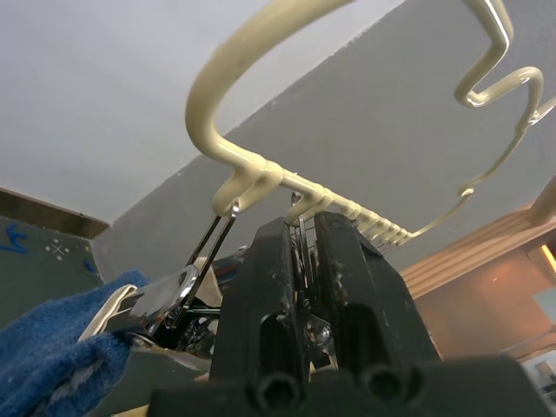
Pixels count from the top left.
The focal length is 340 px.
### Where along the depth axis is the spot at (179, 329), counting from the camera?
0.111 m

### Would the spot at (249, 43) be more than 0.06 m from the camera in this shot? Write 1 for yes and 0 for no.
1

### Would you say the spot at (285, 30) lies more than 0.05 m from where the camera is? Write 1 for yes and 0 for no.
1

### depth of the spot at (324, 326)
0.082 m

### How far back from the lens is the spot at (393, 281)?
0.070 m

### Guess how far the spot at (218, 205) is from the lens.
0.096 m

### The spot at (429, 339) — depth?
0.061 m

